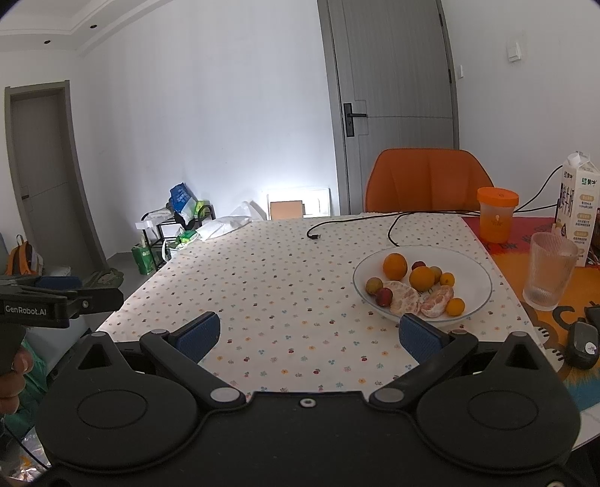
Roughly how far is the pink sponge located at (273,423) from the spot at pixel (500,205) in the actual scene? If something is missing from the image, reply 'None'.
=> None
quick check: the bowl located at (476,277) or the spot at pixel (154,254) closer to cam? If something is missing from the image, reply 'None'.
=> The bowl located at (476,277)
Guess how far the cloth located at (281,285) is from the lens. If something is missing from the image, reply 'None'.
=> 473 millimeters
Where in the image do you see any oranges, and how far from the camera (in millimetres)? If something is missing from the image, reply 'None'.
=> (395,266), 418 millimeters
